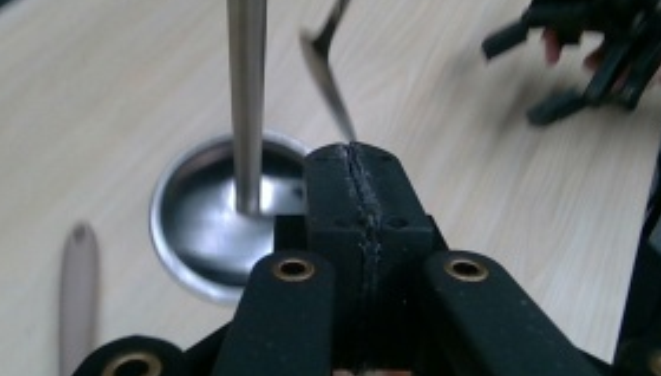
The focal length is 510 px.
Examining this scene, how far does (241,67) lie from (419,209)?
7.38 inches

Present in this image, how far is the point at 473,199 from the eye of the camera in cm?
42.8

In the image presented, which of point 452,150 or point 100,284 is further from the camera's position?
point 452,150

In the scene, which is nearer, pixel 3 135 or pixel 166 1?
pixel 3 135

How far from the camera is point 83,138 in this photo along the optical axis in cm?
40.9

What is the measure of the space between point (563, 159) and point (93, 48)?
17.33 inches

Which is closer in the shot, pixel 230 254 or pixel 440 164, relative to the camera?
pixel 230 254

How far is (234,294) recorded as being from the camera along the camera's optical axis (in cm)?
35.6

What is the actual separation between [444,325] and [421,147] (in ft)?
1.28

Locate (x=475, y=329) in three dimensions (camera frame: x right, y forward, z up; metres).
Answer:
(0.017, 0.062, -0.017)

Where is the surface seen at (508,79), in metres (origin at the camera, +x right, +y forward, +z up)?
(0.175, 0.509, 0.107)

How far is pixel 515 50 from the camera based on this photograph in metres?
0.53

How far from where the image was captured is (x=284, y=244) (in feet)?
0.30

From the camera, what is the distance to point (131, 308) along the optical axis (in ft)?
1.13

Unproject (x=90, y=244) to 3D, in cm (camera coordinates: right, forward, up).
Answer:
(-17.0, 35.7, -4.0)

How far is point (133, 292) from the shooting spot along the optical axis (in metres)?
0.35

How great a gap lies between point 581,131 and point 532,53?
0.338ft

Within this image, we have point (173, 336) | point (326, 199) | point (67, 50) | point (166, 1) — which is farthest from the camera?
point (166, 1)

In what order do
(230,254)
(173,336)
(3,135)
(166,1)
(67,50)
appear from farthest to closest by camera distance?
(166,1), (67,50), (3,135), (230,254), (173,336)

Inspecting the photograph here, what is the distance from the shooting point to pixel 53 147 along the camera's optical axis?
400mm

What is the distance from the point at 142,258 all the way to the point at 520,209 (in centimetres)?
29.9

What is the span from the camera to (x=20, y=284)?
1.121 feet

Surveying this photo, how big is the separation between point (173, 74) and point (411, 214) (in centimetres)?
41.6
